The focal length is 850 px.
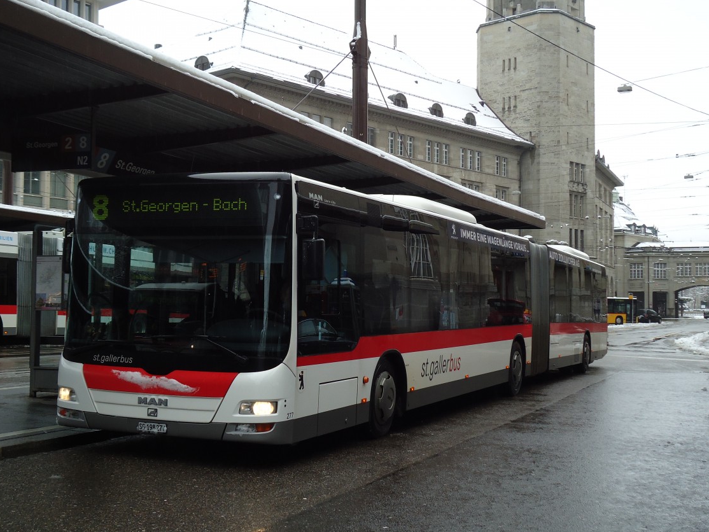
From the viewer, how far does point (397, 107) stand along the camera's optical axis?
69.4 meters

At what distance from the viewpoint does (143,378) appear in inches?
307

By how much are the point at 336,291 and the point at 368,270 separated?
2.54 feet

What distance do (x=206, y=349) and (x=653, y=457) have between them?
4.71 meters

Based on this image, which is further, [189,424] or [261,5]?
[261,5]

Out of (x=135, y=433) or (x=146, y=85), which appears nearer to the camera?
(x=135, y=433)

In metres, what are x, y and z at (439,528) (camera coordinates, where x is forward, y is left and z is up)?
(5.88, -0.59, -1.82)

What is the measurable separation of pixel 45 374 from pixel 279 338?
16.5 ft

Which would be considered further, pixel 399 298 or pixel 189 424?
pixel 399 298

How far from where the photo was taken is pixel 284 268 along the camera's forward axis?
775cm

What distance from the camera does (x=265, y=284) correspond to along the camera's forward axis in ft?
25.1

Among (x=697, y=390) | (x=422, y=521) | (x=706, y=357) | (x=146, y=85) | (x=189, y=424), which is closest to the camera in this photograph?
(x=422, y=521)

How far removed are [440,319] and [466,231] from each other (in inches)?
67.3

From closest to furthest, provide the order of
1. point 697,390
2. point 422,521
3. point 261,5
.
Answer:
point 422,521 → point 697,390 → point 261,5

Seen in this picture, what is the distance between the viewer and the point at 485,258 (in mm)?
13345

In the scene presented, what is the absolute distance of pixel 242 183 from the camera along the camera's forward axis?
791cm

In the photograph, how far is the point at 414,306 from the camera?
10.5 metres

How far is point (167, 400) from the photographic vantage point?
773 centimetres

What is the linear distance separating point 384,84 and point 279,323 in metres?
64.8

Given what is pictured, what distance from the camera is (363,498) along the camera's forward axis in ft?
22.0

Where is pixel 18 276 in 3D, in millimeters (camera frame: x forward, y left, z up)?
(26987, 10606, -332)

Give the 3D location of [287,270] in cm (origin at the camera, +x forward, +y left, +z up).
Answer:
(775, 61, -4)

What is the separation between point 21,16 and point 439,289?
6.15m
